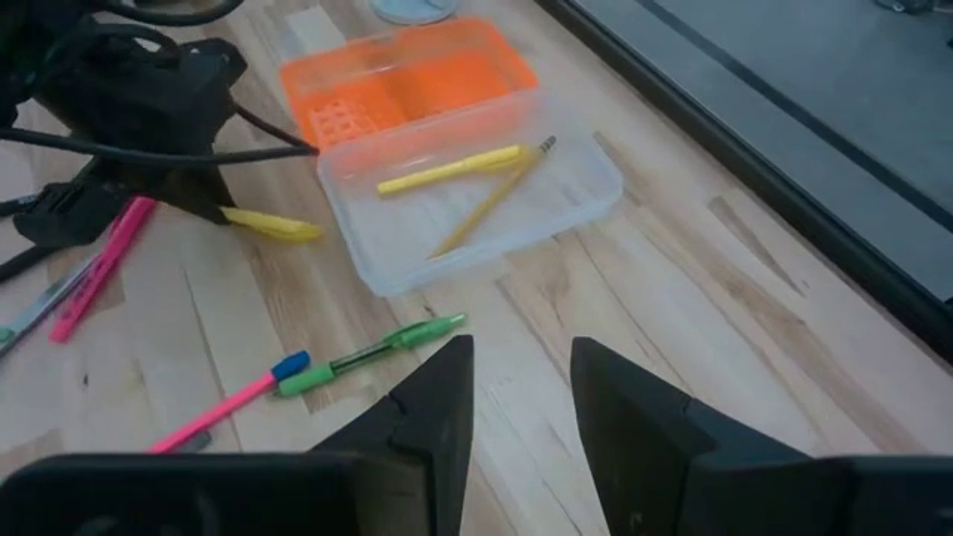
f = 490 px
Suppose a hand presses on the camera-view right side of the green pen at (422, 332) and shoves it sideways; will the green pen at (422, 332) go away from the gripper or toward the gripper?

Away from the gripper.

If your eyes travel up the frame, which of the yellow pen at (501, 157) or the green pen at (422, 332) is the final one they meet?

The yellow pen.

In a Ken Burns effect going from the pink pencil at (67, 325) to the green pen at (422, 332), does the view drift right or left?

Right.

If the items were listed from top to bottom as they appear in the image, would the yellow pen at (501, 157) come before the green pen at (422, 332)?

Yes.

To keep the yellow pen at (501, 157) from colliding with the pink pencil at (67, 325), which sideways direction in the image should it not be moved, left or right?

Left.

